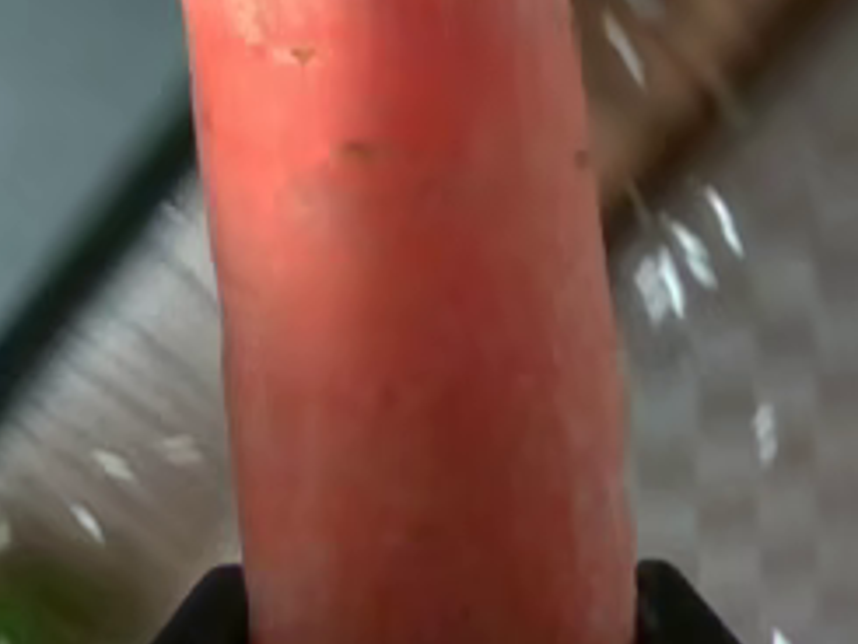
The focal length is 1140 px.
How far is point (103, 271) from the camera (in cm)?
20.5
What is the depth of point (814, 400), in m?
0.226
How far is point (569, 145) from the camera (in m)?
0.081
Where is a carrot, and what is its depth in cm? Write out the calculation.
Position in the image: (421, 365)
Edge pixels: (216, 235), (593, 198)
Apparent size = √((593 − 216)² + (235 − 198)²) = 379 px
Real size ≈ 2.7 cm
Distance = focal length × real size ÷ apparent size = 1140 × 2.7 ÷ 379 = 8.1 cm
